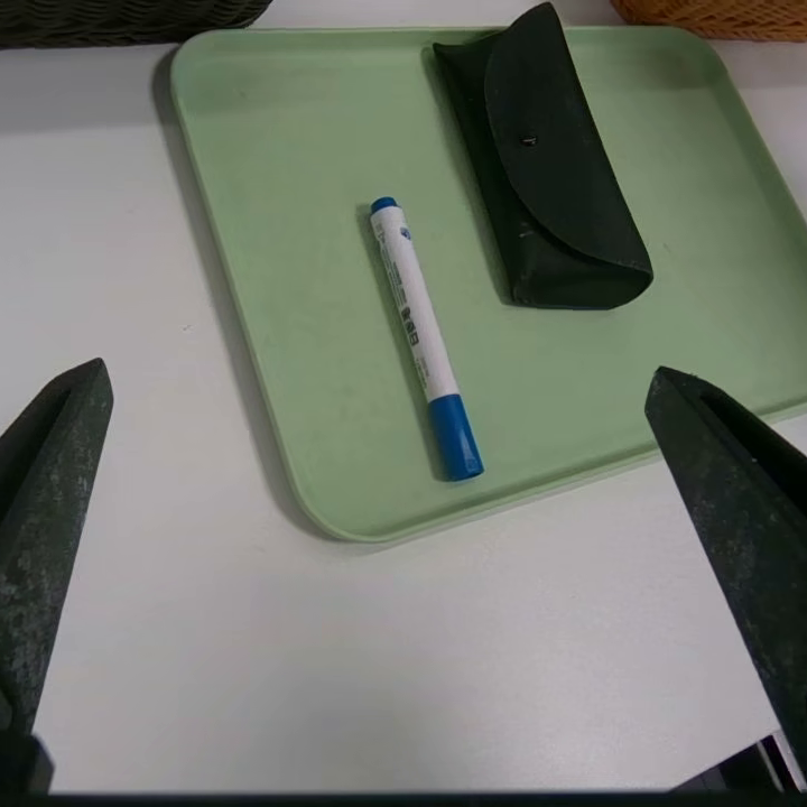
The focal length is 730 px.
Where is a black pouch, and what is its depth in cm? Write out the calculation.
Location: (563, 225)
Endpoints: (481, 192), (603, 146)
Apparent size = sqrt((603 - 481)^2 + (192 - 146)^2) = 130 px
Real size: about 6.8 cm
Distance = focal length * real size / apparent size = 730 * 6.8 / 130 = 38.2 cm
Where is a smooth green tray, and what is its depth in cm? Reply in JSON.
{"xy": [314, 113], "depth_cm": 38.2}
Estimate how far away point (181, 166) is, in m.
0.351
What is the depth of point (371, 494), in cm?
32.0
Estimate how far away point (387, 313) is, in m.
0.354
